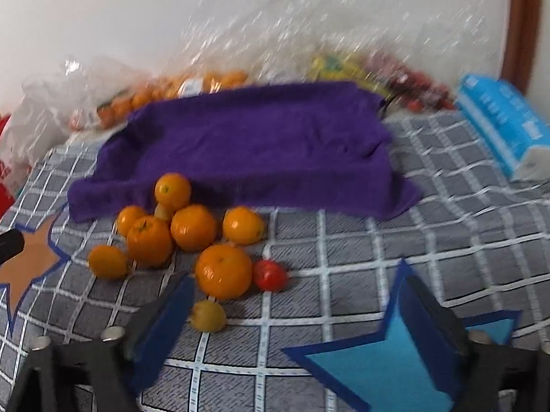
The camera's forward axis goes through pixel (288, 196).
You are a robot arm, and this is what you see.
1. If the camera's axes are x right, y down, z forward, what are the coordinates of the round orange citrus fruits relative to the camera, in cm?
[-8.2, 2.2, 22.1]
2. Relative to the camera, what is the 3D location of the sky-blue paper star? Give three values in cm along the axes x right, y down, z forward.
[6.6, 11.4, 14.0]
